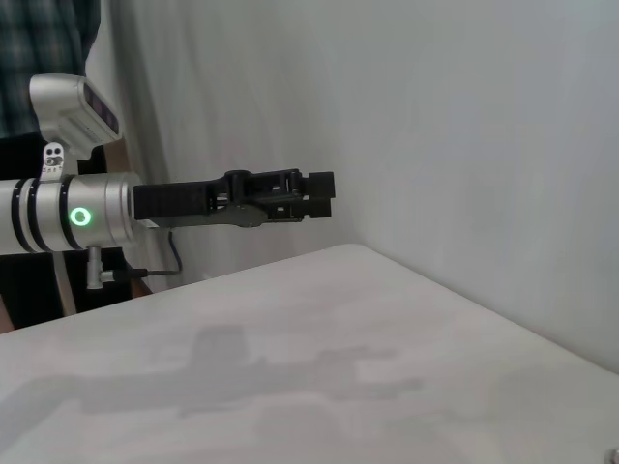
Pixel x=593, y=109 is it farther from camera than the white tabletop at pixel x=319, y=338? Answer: no
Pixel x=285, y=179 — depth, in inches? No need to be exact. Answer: Estimated at 17 in.
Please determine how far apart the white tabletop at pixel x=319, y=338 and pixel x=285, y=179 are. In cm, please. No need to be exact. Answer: About 28 cm.
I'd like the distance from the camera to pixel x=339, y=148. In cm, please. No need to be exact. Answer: Close to 88 cm.
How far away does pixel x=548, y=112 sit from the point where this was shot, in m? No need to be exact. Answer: 0.55 m from the camera.
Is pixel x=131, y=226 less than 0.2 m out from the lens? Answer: no
